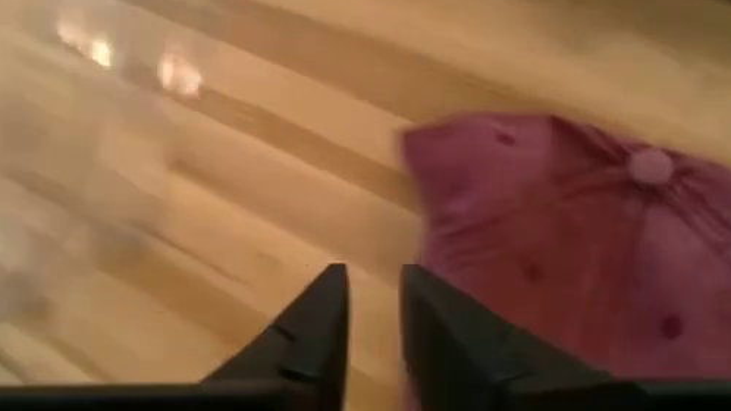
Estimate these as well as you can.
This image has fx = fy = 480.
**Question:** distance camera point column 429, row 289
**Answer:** 91 millimeters

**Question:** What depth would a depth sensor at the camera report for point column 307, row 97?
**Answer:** 251 millimeters

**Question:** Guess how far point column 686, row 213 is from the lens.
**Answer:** 225 millimeters

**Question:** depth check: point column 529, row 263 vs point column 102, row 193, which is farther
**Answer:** Point column 102, row 193

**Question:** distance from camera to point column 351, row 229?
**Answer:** 261 millimeters

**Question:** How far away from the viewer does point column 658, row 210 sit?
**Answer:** 228 millimeters

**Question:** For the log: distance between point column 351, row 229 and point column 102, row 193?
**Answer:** 167 millimeters

